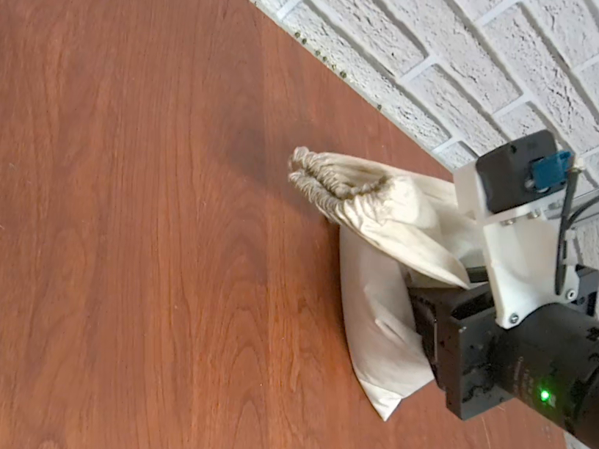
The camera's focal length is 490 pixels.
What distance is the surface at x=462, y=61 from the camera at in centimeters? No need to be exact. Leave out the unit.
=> 65
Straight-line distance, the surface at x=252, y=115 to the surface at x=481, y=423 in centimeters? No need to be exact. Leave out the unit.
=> 40
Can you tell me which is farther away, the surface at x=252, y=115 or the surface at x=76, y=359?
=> surface at x=252, y=115
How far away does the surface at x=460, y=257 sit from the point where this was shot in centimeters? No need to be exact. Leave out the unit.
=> 35
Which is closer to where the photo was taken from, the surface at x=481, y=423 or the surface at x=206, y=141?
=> surface at x=206, y=141
